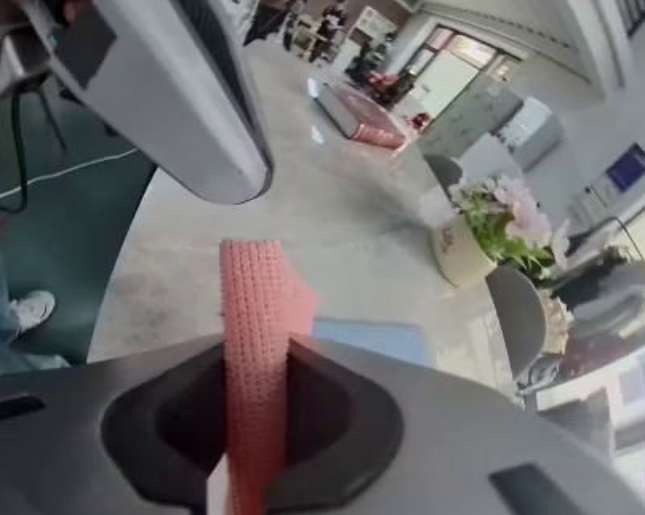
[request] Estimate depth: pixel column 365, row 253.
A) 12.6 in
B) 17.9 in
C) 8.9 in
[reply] A) 12.6 in
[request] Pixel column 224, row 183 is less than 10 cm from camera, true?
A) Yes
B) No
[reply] A) Yes
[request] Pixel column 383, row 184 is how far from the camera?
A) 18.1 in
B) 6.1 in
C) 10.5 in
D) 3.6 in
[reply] A) 18.1 in
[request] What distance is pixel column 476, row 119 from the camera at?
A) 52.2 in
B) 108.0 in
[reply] B) 108.0 in
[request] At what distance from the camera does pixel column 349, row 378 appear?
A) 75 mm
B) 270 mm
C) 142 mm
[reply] A) 75 mm
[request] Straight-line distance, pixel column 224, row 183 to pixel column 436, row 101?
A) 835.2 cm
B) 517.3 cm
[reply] B) 517.3 cm
